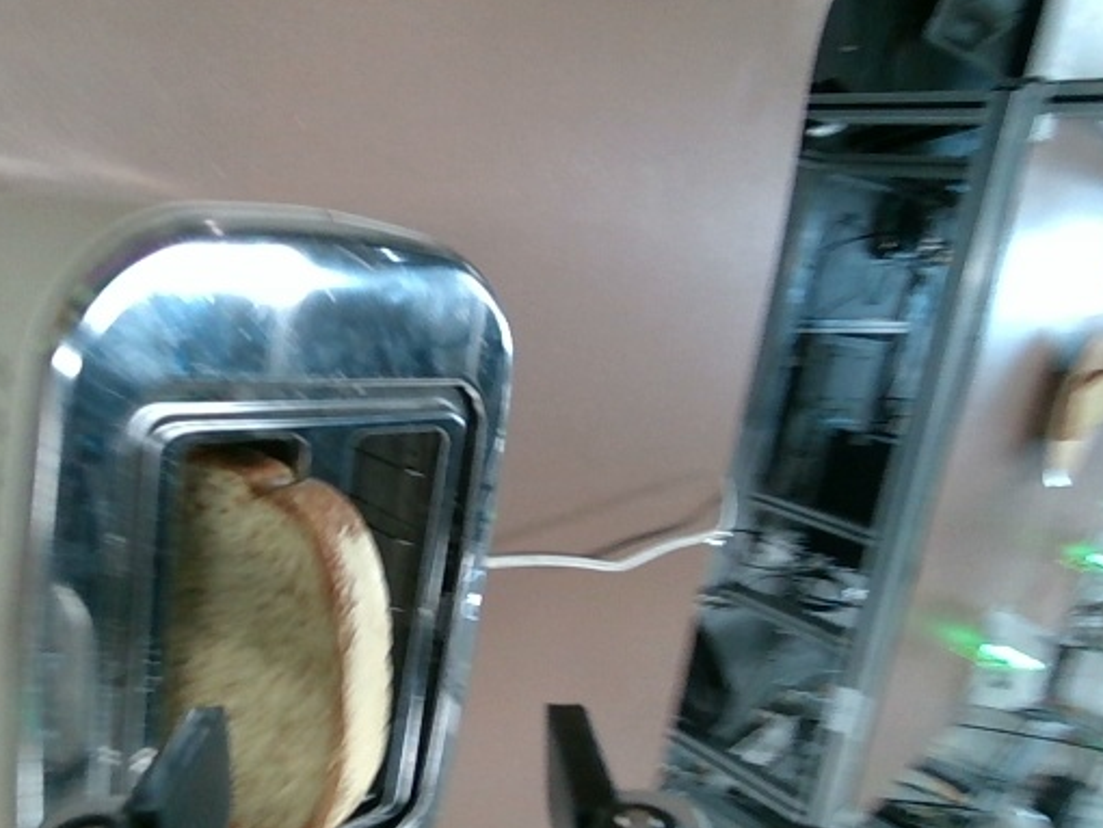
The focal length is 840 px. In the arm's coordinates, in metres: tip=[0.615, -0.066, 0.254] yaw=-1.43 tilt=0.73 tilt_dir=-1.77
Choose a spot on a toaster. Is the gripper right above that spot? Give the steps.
Toaster: at (87, 338)
Where the gripper would land: (216, 598)
Gap right in the image ≈ -0.021 m
Gap up in the image ≈ 0.072 m
Image right, in the arm's axes = (cos(yaw), sin(yaw)) = (cos(-1.43), sin(-1.43)) = (0.140, -0.990)
Image up, in the arm's axes = (-sin(yaw), cos(yaw)) = (0.990, 0.140)
Move = gap right × image right + gap up × image up = -0.021 × (0.140, -0.990) + 0.072 × (0.990, 0.140) = (0.068, 0.031) m
New position = tip + move = (0.615, -0.066) + (0.068, 0.031) = (0.683, -0.035) m
Distance to move = √(0.068² + 0.031²) = 0.075 m
Lined up (within 0.02 m)? 0.075 ≥ 0.02, so no
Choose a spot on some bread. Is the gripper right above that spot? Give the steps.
Bread: at (280, 597)
Where the gripper would land: (216, 598)
Gap right in the image ≈ 0.010 m
Gap up in the image ≈ 0.003 m
Image right, in the arm's axes = (cos(yaw), sin(yaw)) = (cos(-1.43), sin(-1.43)) = (0.140, -0.990)
Image up, in the arm's axes = (-sin(yaw), cos(yaw)) = (0.990, 0.140)
Move = gap right × image right + gap up × image up = 0.010 × (0.140, -0.990) + 0.003 × (0.990, 0.140) = (0.004, -0.009) m
New position = tip + move = (0.615, -0.066) + (0.004, -0.009) = (0.619, -0.075) m
Distance to move = √(0.004² + (-0.009)²) = 0.010 m
Lined up (within 0.02 m)? 0.010 < 0.02, so yes
